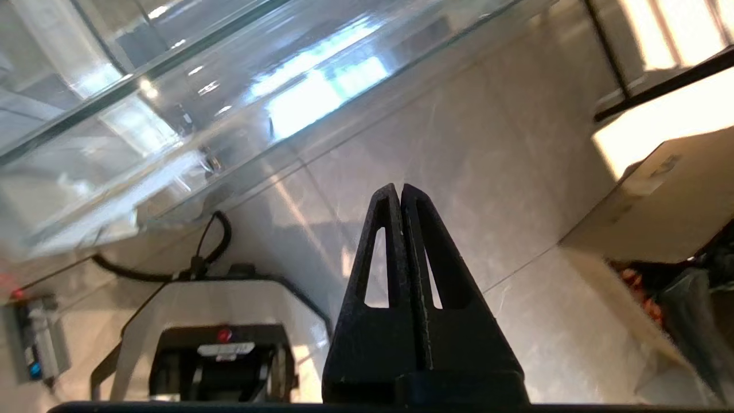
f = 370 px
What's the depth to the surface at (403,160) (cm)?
The camera is 113.1 cm from the surface at (403,160).
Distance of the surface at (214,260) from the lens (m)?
Maybe 1.085 m.
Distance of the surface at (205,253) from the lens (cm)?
108.0 cm, roughly.
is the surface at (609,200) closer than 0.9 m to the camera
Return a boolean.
False
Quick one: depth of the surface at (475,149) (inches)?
Close to 45.6 in.
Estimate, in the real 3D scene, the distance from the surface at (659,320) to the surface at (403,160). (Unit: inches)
37.4 in or so.
